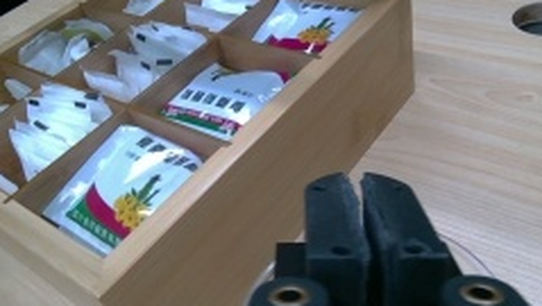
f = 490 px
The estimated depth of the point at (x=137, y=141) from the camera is 9.5 in.
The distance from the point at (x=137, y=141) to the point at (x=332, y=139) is 3.8 in.
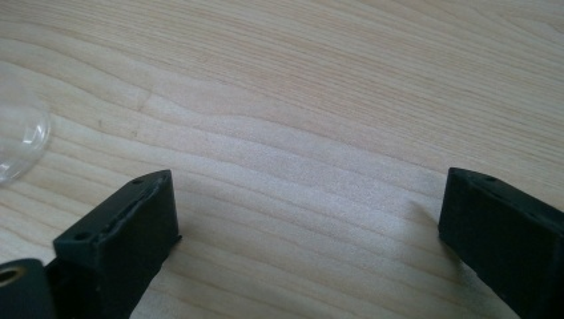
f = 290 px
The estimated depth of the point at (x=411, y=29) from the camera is 5.6 in.
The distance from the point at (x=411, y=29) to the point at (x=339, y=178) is 3.6 in.
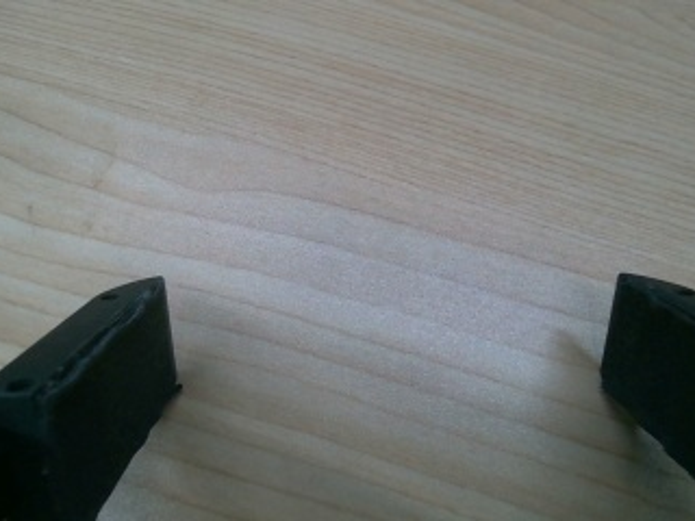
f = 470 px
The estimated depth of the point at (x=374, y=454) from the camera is 3.6 in.
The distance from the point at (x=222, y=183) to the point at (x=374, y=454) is 2.9 in.
